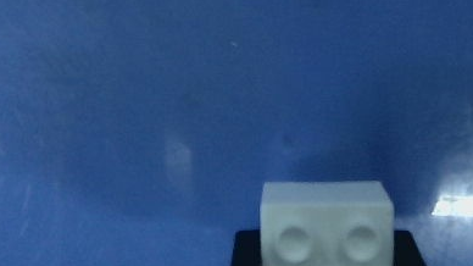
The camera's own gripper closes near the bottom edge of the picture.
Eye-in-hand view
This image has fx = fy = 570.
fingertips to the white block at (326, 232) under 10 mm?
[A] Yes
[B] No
B
